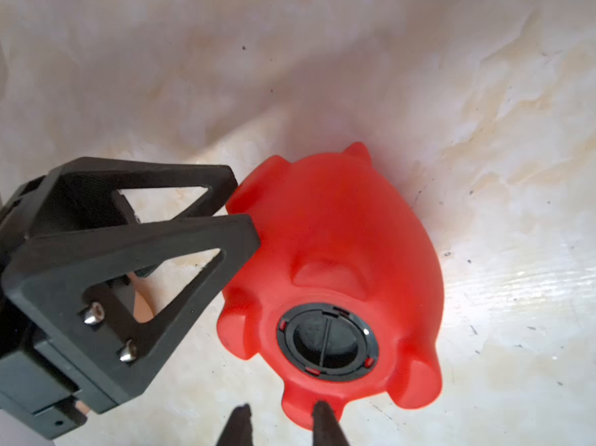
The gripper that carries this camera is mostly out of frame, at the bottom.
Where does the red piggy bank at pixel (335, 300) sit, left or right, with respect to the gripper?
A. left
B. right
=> B
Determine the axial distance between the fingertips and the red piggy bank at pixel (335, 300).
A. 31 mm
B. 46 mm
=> B
